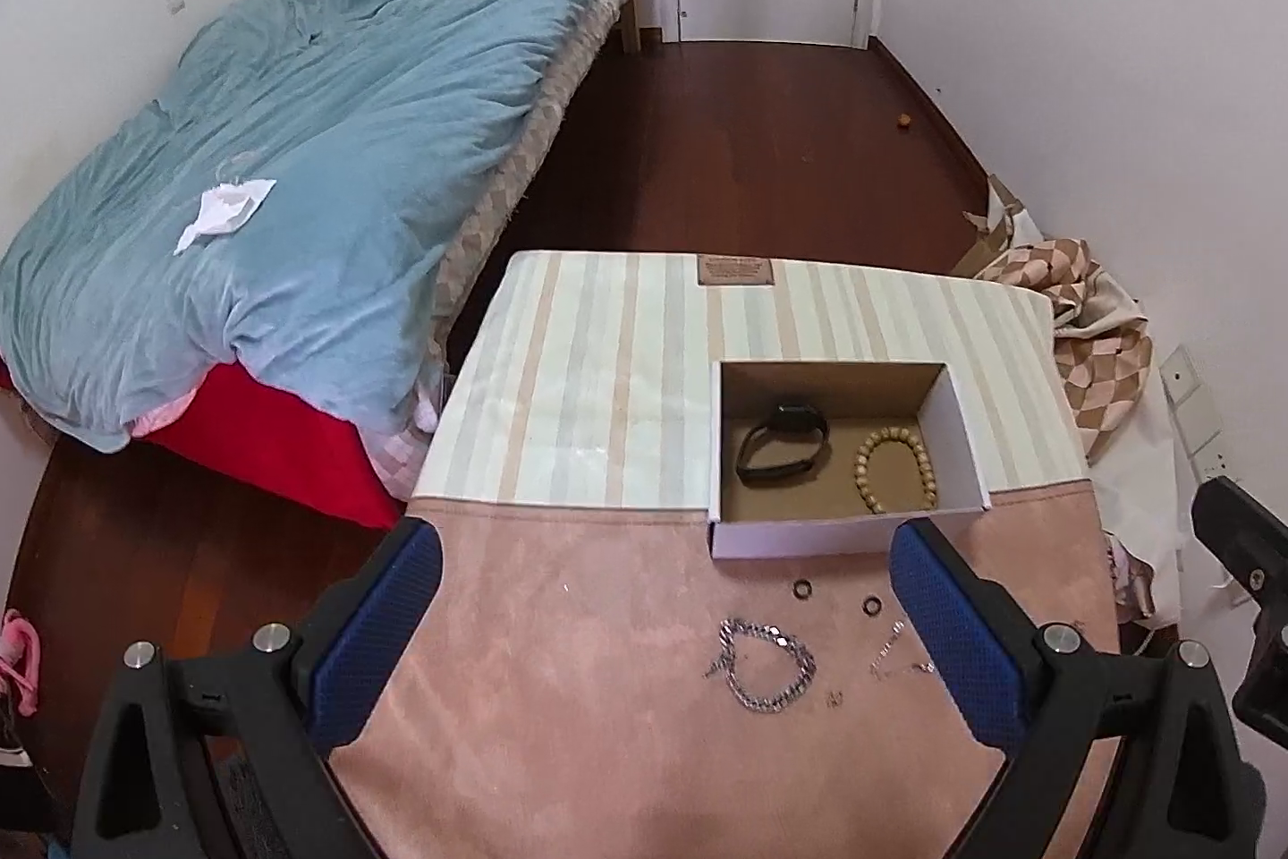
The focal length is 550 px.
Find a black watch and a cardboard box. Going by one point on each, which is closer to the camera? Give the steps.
Black watch: pixel (794, 418), depth: about 39.9 cm
Cardboard box: pixel (759, 531), depth: about 31.1 cm
Comparison: 31.1 < 39.9
Closer: cardboard box
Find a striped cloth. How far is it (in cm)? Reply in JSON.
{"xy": [580, 397], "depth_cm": 45.2}
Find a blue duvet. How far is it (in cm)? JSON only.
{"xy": [377, 87], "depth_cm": 63.4}
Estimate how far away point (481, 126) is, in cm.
59.5
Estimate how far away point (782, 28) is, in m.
2.094
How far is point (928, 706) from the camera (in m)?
0.279
